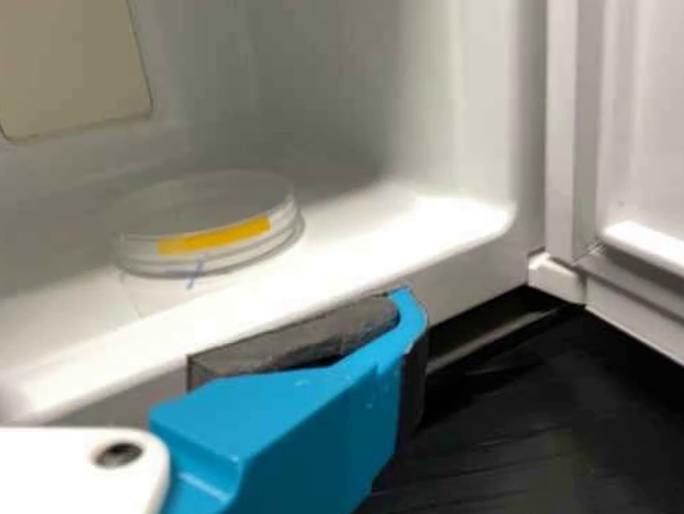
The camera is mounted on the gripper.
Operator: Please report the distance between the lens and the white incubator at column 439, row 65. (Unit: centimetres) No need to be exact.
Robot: 29 cm.
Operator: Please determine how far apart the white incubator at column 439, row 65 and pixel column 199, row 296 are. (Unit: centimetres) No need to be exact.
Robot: 15 cm.
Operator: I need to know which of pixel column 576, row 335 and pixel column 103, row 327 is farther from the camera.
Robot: Pixel column 576, row 335.
